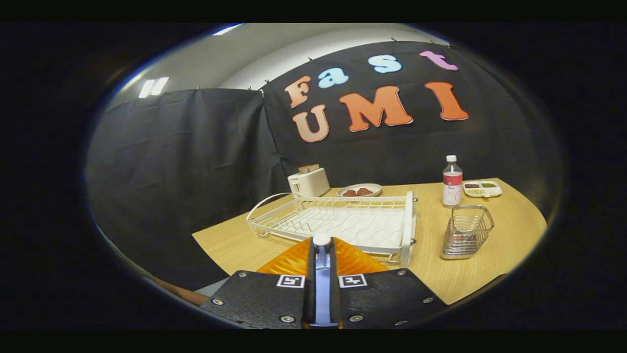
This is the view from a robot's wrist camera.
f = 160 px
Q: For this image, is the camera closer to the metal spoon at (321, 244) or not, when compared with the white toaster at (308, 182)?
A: Yes.
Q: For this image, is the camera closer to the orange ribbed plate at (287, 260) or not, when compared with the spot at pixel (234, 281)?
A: No.
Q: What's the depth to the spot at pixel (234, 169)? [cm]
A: 106.6 centimetres.
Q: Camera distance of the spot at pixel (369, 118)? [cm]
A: 75.3 centimetres.
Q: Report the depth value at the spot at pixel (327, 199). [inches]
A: 22.3 inches.
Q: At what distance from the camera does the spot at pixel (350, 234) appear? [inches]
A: 14.8 inches.
